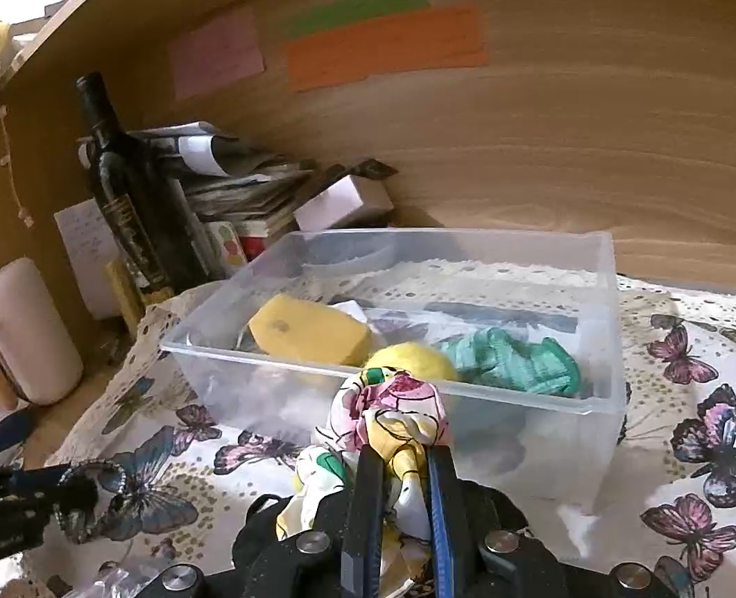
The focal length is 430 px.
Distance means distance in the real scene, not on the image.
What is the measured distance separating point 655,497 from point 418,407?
0.154 meters

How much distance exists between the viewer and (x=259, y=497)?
0.217 m

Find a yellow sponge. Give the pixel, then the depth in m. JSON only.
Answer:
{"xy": [308, 331], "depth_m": 0.241}

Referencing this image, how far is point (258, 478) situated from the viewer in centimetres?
23.0

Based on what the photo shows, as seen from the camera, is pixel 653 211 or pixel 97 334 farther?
pixel 97 334

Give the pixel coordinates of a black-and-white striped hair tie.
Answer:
[96, 508]

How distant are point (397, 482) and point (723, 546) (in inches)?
6.76

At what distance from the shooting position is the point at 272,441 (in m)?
0.259

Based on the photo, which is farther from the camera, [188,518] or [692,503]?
[188,518]

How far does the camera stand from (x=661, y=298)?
0.288 meters

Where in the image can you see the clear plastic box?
[606, 341]

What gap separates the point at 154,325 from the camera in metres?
0.379

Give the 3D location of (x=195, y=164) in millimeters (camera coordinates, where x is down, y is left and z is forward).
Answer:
(-133, 167, 378)

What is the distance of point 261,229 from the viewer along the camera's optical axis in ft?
1.309

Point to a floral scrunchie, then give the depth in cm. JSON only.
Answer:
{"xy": [391, 424], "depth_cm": 10.9}

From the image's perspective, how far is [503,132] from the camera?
36.8 centimetres

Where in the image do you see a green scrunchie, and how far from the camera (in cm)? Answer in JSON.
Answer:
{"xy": [509, 362], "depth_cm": 23.3}

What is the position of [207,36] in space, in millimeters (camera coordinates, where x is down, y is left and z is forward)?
(-325, 198, 425)

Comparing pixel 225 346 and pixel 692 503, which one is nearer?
pixel 692 503

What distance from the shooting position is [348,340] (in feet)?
0.780

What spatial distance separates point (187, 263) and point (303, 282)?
0.123 metres

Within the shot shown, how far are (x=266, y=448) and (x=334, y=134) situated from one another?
0.329 metres
